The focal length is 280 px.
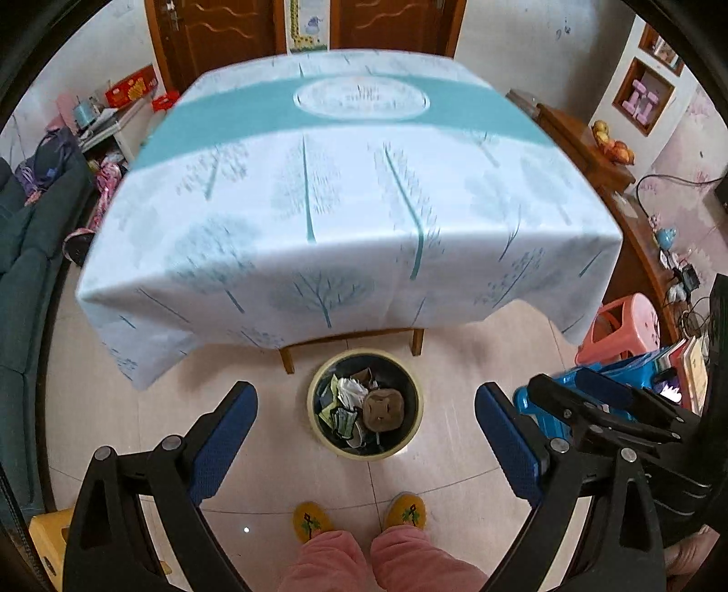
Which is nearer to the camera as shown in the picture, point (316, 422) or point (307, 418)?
point (316, 422)

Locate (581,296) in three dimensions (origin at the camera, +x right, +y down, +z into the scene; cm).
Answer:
(35.2, -1.9, 35.0)

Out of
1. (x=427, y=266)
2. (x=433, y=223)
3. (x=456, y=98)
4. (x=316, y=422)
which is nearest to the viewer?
(x=433, y=223)

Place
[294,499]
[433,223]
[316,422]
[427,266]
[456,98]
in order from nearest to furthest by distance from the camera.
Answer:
1. [433,223]
2. [427,266]
3. [456,98]
4. [316,422]
5. [294,499]

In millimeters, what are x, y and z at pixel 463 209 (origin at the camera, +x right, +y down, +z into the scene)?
(91, -89, 229)

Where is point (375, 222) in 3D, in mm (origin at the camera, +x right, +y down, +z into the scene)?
(10, -68, 216)

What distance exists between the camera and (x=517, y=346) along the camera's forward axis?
2.913 feet

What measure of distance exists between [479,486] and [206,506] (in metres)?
0.854

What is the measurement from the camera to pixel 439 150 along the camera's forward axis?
10.57 inches

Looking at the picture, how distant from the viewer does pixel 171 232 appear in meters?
0.208

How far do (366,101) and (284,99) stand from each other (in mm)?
123

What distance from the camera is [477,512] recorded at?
0.649 metres

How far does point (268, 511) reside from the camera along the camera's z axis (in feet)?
2.067

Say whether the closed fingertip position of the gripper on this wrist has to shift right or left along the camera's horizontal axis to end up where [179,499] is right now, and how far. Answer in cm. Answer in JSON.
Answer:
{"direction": "left", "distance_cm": 4.5}

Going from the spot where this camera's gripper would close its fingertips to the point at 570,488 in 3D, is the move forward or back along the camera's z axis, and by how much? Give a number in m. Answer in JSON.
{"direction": "back", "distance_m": 0.084}

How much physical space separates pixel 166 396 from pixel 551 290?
1.083 meters

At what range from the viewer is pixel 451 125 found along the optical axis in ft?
0.990

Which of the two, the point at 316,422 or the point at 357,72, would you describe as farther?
the point at 316,422

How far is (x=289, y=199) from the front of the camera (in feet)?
0.737

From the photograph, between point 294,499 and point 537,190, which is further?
point 294,499

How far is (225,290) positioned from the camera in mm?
225

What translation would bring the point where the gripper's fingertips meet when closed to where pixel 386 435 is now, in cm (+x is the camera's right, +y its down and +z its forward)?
(6.1, 28.1, 51.6)

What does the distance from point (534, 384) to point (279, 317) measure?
0.808 ft

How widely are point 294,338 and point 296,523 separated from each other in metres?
0.619

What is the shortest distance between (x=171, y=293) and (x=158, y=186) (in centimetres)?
14.6

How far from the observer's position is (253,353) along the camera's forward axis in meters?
0.830

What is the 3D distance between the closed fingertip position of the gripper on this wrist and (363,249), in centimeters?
11.7
